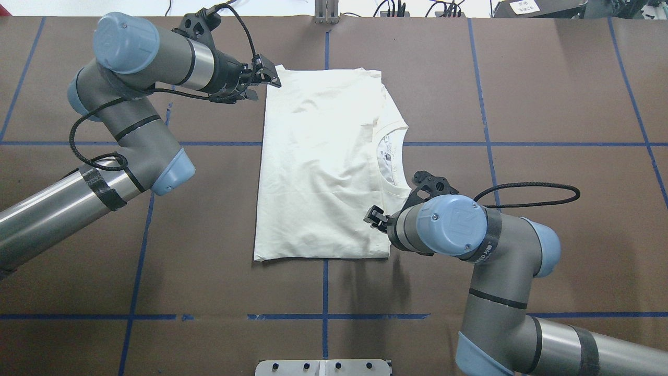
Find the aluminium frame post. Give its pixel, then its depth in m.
(326, 11), 0.990 m
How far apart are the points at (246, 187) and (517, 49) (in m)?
0.82
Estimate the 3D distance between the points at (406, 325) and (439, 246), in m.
0.36
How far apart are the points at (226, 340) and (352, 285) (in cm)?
27.7
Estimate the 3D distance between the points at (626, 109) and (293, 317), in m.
0.98
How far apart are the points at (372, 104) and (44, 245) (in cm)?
69.7
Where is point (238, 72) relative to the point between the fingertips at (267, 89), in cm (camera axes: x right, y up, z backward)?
-2.6, -0.6, 13.0
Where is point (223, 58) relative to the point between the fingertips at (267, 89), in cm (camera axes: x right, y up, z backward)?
-4.4, 0.9, 15.6
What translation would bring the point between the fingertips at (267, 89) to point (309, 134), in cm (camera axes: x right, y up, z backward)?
7.8, -7.6, -12.6
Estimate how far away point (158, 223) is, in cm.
82.3
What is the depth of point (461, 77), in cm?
97.5
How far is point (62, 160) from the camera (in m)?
0.87
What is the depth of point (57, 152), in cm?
88.5
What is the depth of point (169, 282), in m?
0.78
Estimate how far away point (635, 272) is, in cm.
79.5
